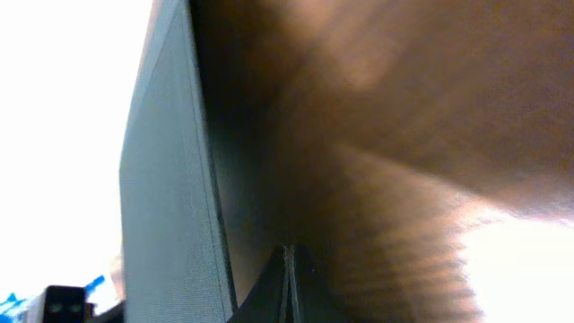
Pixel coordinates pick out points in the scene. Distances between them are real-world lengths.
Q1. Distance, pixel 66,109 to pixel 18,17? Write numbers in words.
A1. twelve centimetres

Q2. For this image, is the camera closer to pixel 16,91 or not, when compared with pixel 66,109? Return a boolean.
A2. true

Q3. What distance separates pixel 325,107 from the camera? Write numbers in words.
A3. thirteen centimetres

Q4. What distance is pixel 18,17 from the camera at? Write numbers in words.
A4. twenty-one centimetres

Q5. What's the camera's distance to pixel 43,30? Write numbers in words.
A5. twenty-two centimetres

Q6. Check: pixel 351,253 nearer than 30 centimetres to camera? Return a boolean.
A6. true

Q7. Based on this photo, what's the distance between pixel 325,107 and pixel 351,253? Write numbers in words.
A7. seven centimetres

